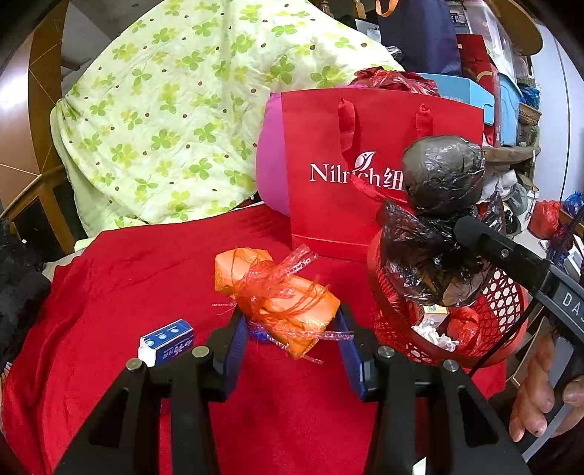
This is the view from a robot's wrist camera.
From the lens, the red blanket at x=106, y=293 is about 456 mm away.
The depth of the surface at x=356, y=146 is 301 mm.
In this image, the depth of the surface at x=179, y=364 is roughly 63 mm.
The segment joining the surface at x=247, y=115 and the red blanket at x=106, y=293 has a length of 746 mm.
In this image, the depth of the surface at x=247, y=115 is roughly 730 mm.
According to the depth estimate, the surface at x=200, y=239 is 621 mm from the camera.
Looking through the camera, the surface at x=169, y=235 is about 653 mm away.
